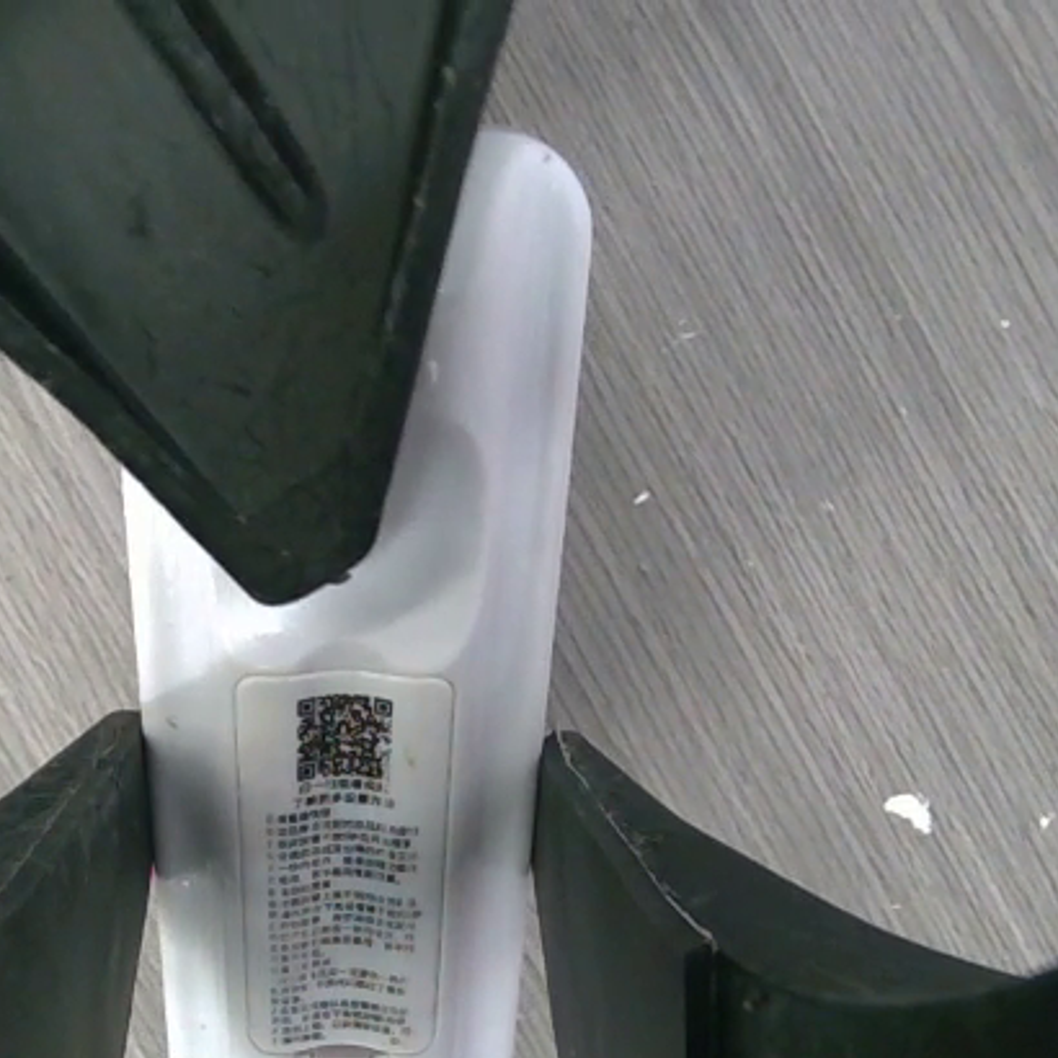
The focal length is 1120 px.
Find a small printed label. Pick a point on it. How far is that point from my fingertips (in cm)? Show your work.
Where the fingertips would meet: at (344, 749), depth ≈ 14.9 cm
Small printed label: at (341, 734), depth ≈ 12.5 cm
Forward = object depth − fingertip depth = 12.5 − 14.9 = -2.4 cm
Right of the fingertips ≈ 0.0 cm
Down from the fingertips ≈ -0.4 cm
Straight-line distance = √(forward² + right² + down²) = √((-2.4)² + 0.0² + (-0.4)²) = 2.4 cm
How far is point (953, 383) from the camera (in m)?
0.217
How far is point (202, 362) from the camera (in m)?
0.090
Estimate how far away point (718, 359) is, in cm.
21.7
